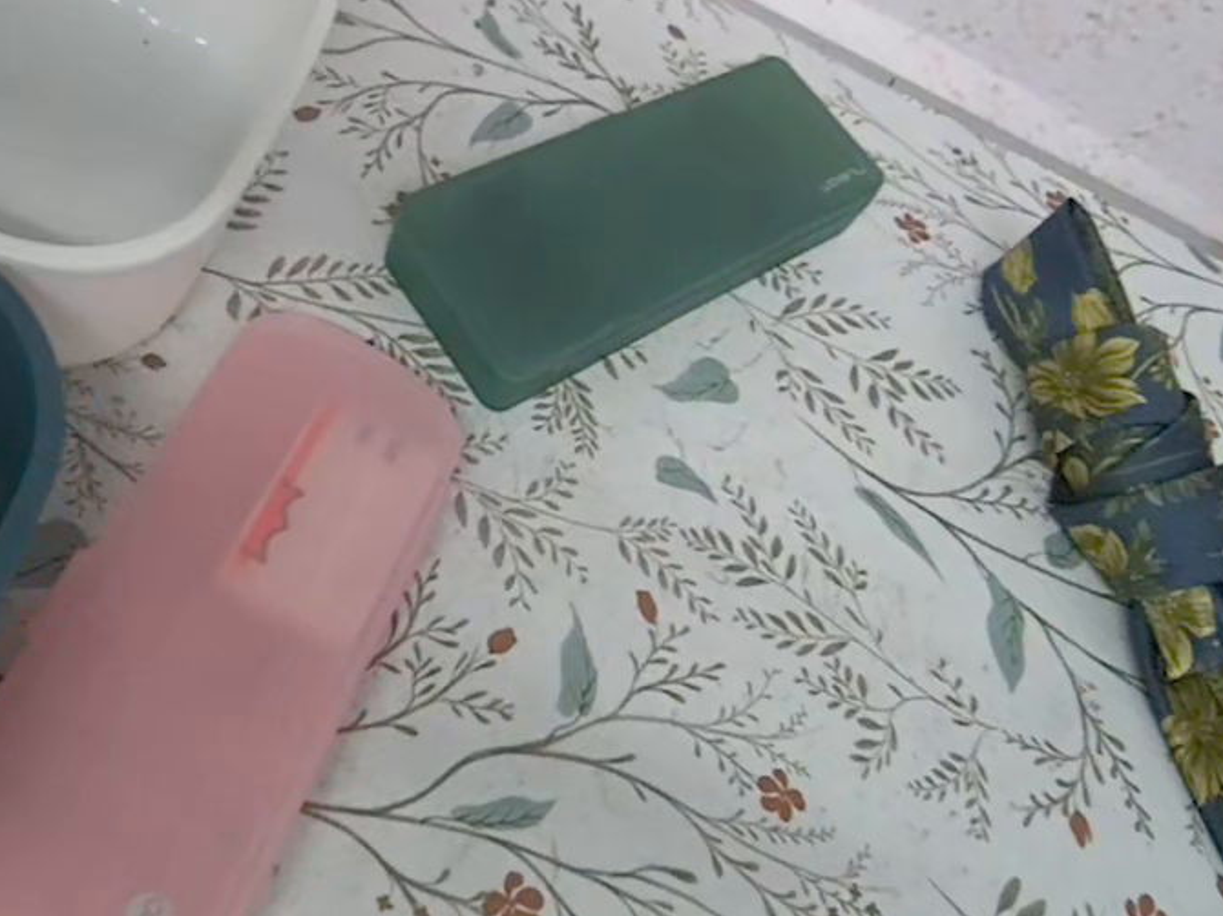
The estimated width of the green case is 7.4 centimeters.
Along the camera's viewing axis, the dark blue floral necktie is 41.9 centimeters out.
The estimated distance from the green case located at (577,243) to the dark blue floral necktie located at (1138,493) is 20.8 centimeters.
